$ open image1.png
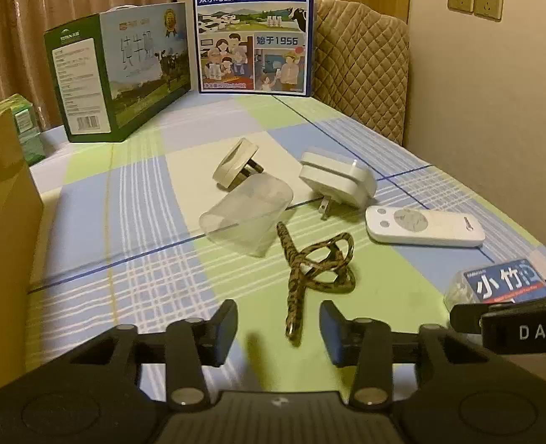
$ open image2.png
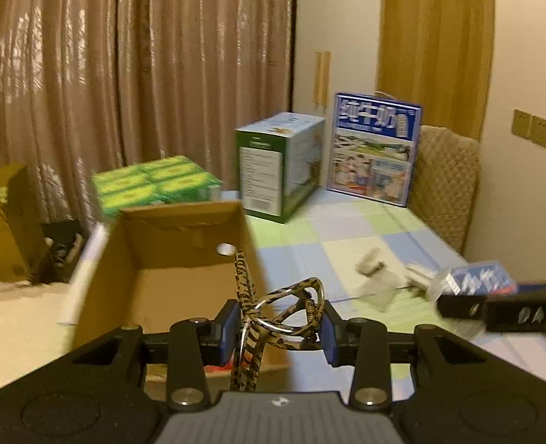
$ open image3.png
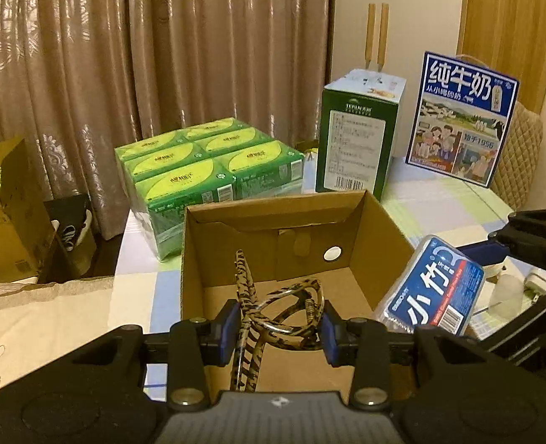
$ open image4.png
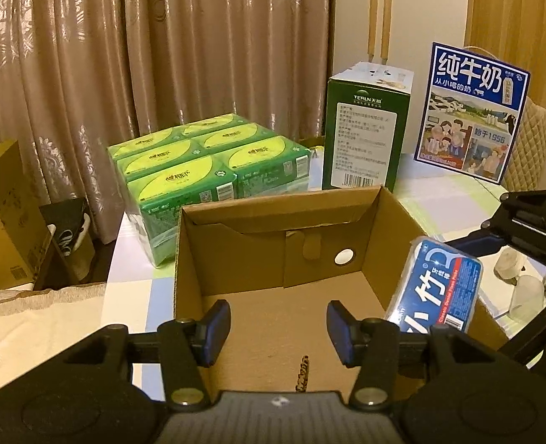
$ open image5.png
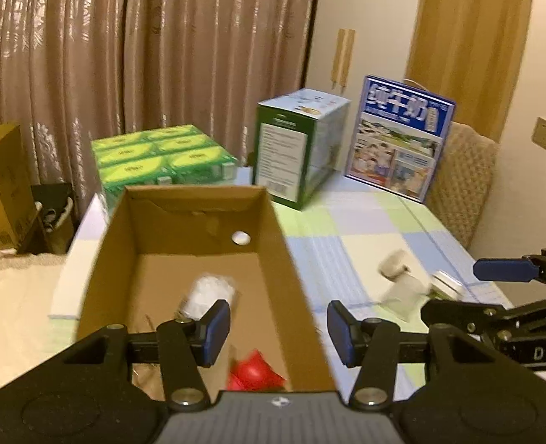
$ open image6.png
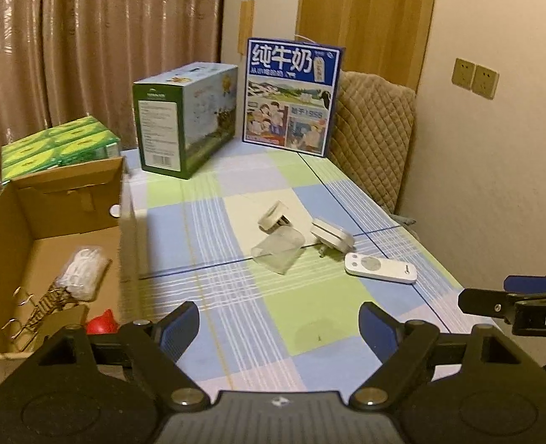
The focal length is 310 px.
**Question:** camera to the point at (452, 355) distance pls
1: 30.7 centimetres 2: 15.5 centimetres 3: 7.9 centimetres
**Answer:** 3

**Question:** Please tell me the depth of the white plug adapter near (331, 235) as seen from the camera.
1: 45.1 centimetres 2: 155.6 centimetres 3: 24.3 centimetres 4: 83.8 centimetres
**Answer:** 1

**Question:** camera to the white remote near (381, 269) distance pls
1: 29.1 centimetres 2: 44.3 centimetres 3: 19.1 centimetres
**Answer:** 2

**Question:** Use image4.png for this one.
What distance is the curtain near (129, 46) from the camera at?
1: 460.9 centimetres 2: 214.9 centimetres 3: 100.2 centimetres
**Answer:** 3

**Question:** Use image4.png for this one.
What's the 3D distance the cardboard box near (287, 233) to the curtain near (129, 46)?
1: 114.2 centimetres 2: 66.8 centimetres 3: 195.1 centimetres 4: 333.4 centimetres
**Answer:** 1

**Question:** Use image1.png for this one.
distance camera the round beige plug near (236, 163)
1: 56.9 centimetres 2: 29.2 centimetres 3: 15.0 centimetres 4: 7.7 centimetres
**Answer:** 2

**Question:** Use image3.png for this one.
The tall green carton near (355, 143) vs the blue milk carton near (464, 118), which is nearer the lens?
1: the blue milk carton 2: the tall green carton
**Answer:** 2

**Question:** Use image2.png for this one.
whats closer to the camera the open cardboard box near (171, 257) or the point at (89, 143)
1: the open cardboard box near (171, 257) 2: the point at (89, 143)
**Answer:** 1

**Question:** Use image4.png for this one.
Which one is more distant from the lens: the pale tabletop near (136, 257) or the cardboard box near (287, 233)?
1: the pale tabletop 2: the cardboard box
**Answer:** 1

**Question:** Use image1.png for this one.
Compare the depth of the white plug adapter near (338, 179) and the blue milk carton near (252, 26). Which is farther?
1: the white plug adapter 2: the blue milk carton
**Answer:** 2

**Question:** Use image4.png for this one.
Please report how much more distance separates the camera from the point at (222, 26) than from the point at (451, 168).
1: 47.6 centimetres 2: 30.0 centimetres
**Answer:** 1

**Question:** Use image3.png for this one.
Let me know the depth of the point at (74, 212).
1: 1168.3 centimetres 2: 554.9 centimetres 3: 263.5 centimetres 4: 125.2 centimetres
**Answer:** 4

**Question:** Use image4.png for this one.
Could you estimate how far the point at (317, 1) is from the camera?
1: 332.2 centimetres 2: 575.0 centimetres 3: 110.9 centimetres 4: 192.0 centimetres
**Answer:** 3

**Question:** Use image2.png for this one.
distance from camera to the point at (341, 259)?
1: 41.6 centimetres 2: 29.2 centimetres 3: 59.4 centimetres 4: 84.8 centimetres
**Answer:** 3

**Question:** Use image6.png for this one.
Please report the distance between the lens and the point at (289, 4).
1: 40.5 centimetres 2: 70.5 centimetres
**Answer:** 2

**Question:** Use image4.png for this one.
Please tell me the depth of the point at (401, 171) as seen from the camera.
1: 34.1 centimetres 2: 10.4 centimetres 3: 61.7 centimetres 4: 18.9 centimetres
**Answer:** 3

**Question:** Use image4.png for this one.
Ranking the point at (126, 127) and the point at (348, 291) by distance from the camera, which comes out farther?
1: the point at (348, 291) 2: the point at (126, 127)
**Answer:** 2

